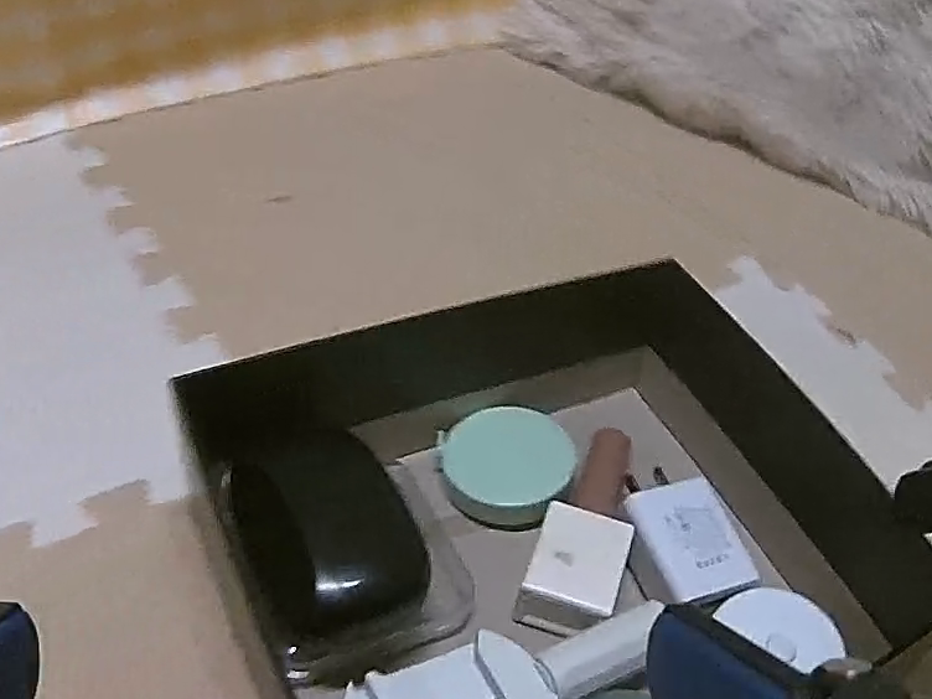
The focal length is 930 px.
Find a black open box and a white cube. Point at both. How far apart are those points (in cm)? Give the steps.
Black open box: at (780, 386), depth ≈ 29.4 cm
White cube: at (575, 559), depth ≈ 29.2 cm
Difference in the image plane ≈ 9.4 cm
Depth difference = 29.4 − 29.2 = 0.2 cm
Straight-line distance = √(difference in the image plane² + depth difference²) = √(9.4² + 0.2²) = 9.4 cm
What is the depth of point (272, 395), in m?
0.305
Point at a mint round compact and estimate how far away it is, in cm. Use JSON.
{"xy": [507, 466], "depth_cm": 33.0}
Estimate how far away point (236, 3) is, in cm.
53.0
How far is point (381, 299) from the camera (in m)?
0.424
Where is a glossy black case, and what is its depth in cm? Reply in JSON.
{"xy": [334, 534], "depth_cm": 27.0}
